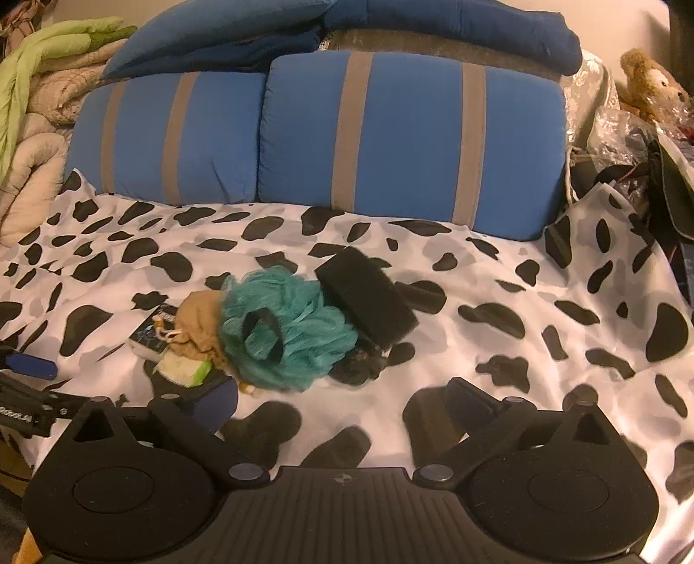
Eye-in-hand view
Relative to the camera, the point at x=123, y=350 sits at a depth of 0.311 m.
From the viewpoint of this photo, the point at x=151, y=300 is 0.395 m away.
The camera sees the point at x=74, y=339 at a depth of 0.319 m.
